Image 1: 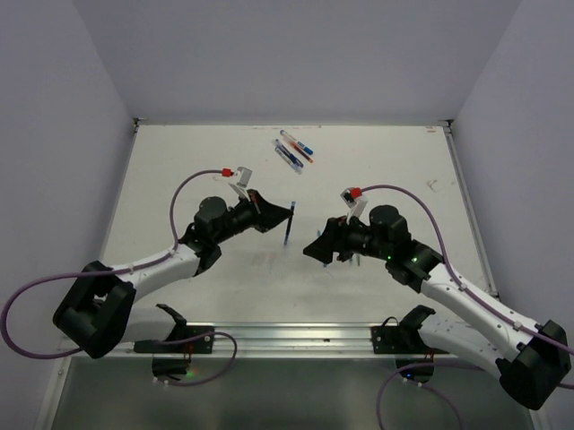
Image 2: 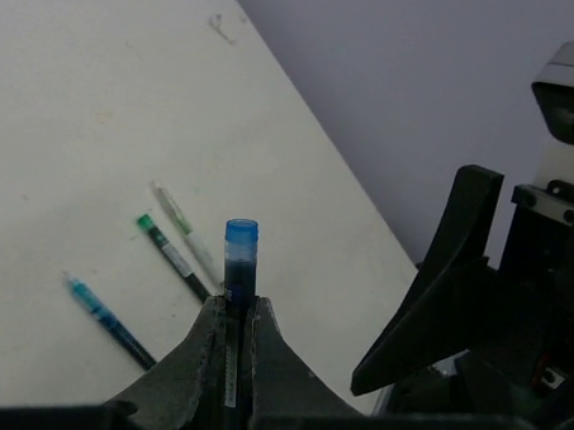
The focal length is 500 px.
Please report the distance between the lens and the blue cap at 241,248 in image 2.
It's roughly 13.8 centimeters from the lens.
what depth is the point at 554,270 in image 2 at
Roughly 22.5 centimeters.
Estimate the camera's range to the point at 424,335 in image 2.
23.8 centimeters from the camera.
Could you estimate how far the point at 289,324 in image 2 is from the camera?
46.0 centimeters or so.
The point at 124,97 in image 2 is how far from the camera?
Close to 43.3 centimeters.
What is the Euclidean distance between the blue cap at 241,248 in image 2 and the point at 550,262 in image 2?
Somewhere around 16.5 centimeters.
